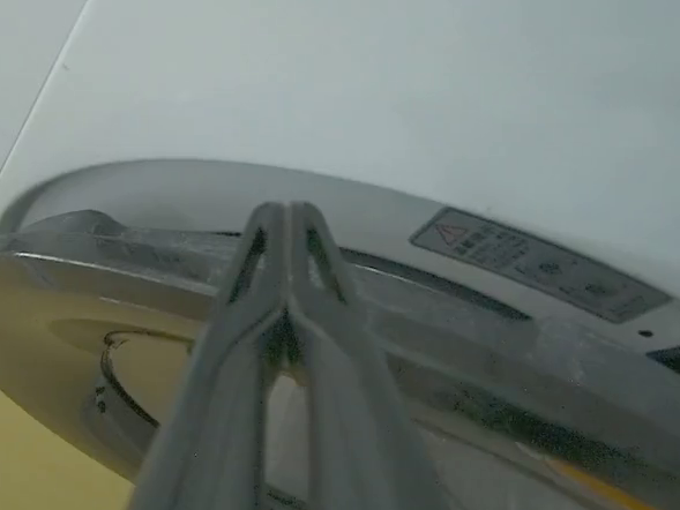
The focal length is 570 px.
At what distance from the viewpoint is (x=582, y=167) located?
0.150m

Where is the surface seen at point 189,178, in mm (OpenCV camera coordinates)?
(-53, -27, 194)

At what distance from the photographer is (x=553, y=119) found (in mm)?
141

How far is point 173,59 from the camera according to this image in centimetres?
16.1

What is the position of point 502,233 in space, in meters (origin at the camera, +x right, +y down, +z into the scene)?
(0.046, -0.007, 0.170)

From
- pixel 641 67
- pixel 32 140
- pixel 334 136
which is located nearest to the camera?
pixel 641 67

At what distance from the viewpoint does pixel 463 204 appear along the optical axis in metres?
0.170

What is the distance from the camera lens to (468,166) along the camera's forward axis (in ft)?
0.522

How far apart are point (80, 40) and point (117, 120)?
0.030 metres

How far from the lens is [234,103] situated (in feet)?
0.545

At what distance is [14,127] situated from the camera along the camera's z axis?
21.1 centimetres

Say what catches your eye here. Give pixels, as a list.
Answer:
- washing machine door (23,309)

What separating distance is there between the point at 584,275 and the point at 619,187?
32mm

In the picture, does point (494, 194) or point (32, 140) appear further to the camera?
point (32, 140)

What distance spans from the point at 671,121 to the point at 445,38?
5.4 centimetres

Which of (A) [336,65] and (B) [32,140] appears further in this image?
(B) [32,140]

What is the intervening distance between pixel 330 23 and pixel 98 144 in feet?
0.359

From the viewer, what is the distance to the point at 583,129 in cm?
14.0
